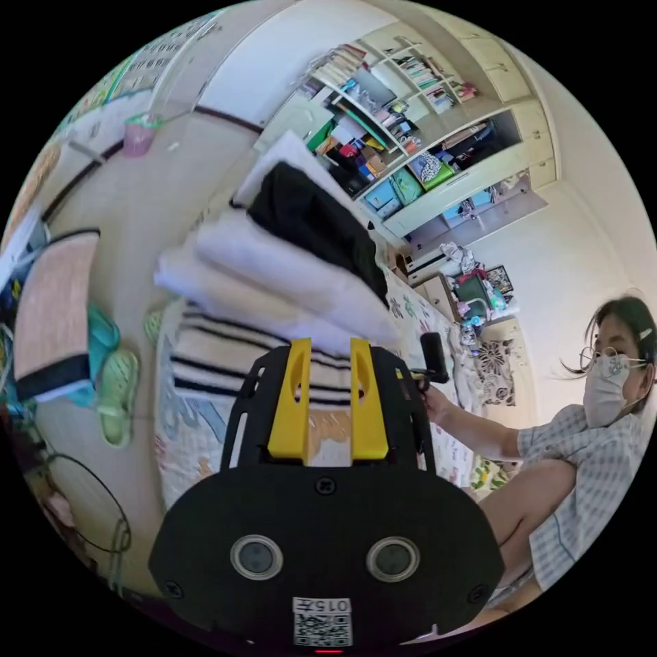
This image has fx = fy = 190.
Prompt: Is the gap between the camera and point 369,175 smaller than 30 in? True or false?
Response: false

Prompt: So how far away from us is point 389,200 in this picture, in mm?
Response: 1965 mm

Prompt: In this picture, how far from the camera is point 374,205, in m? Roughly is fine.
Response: 2.08 m

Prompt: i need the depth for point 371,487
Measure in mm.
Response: 44 mm

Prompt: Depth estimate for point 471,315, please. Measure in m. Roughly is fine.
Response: 1.73 m

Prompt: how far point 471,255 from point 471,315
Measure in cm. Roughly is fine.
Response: 69 cm

